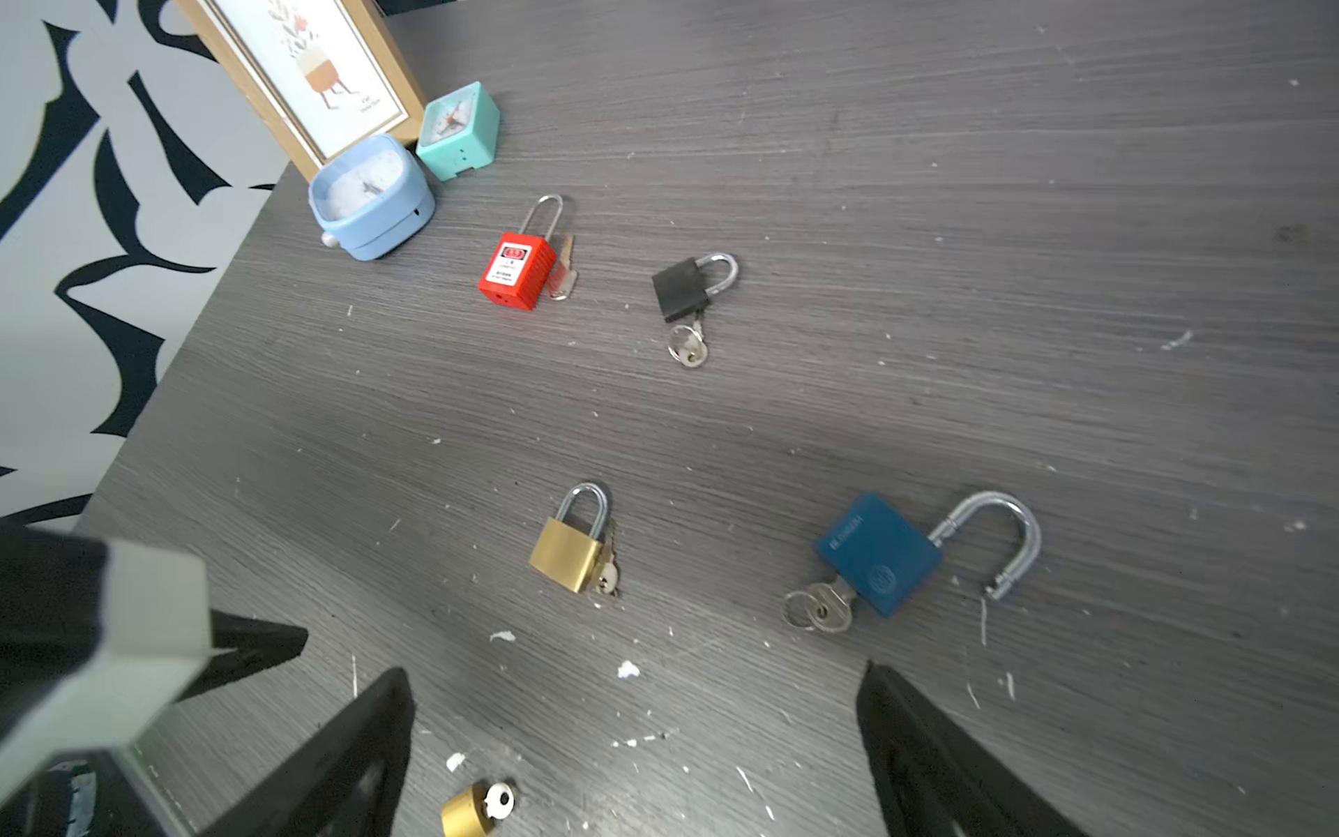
### Which of the blue padlock at (881, 556) or the black padlock at (685, 294) survives longer if the picture is cropped upward from its bottom?
the black padlock

### If the wrist camera were rolled a full turn about its viewing axis before the shot, which side of the blue padlock at (881, 556) would the red padlock at (513, 280) appear on, right or left?
left

### A shout from the camera bounces off each object. Which of the red padlock at (513, 280) or the blue padlock at (881, 556) sends its echo back slower?
the red padlock

### If a strip of tape covers one side edge of the picture far enough to hide the red padlock at (513, 280) but not the blue padlock at (881, 556), which edge is it on: left or right?
left

### Would the blue padlock at (881, 556) need a longer hook than the red padlock at (513, 280) to pull it in to the camera?
no

